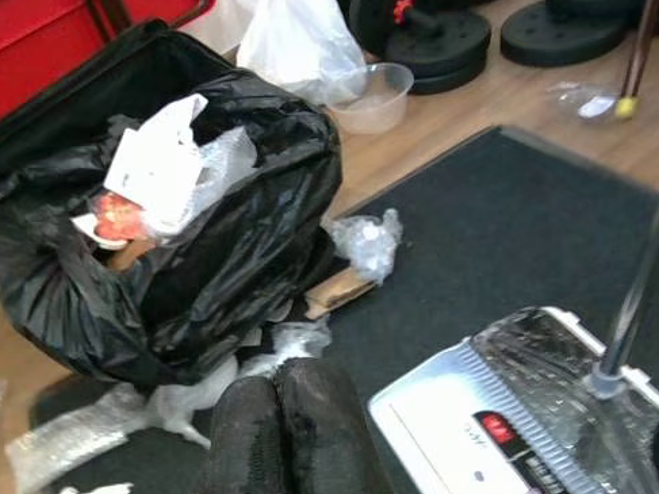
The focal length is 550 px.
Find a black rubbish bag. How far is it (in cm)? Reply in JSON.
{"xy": [156, 324], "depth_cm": 72.2}
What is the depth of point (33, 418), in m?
0.860
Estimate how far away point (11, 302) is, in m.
0.667
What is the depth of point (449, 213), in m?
0.870
